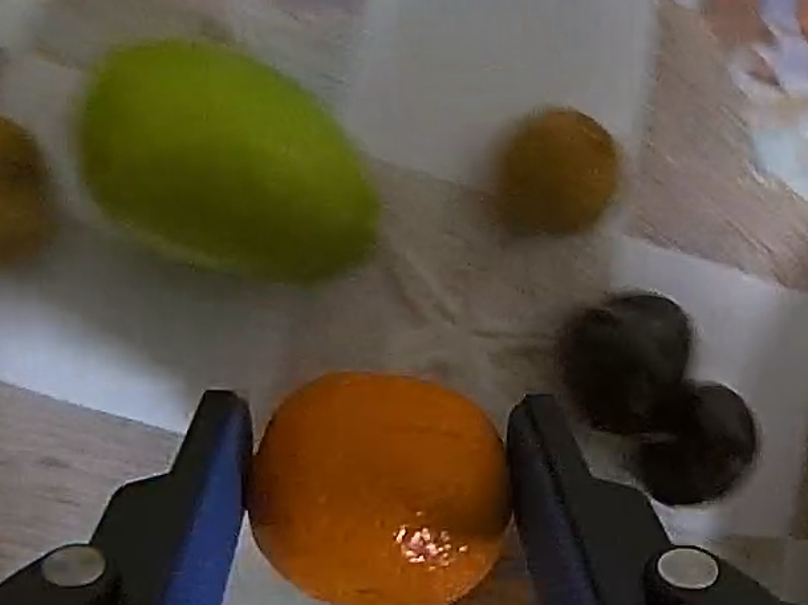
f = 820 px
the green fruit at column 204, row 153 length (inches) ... 2.0
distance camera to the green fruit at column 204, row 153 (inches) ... 4.9
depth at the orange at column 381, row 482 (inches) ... 4.2
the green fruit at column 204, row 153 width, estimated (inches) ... 1.3
